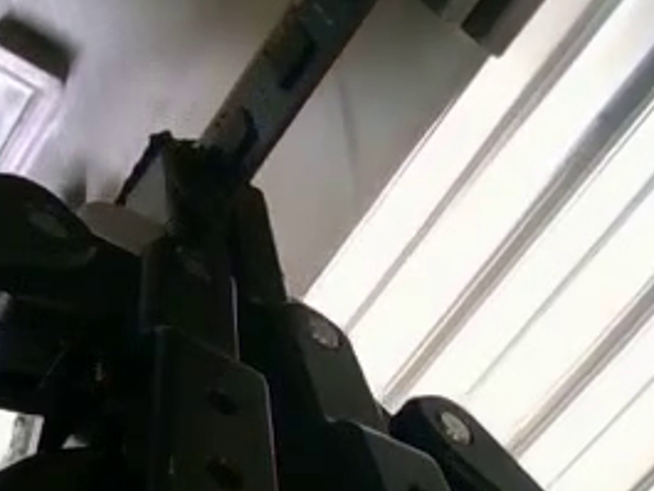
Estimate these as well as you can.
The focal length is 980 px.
Operator: What is the depth value of pixel column 568, row 477? A rough figure will do.
Robot: About 28 cm.
Operator: Estimate the camera's range to pixel column 571, row 455. A rough figure will do.
Robot: About 28 cm from the camera.
Operator: Need depth of pixel column 354, row 122 from the camera. A rough figure will do.
Robot: Depth: 21 cm.
Operator: Am I right that pixel column 558, row 40 is closer to the camera than pixel column 233, row 272, or not? True or false?
Robot: false
Operator: i need the depth for pixel column 272, row 13
A rough figure will do.
Robot: The depth is 20 cm.
Operator: Camera-to-pixel column 92, row 228 range? A rough figure will do.
Robot: Around 12 cm.
Operator: How far is pixel column 272, row 13 from pixel column 92, row 228? A rough figure will do.
Robot: I'd say 9 cm.
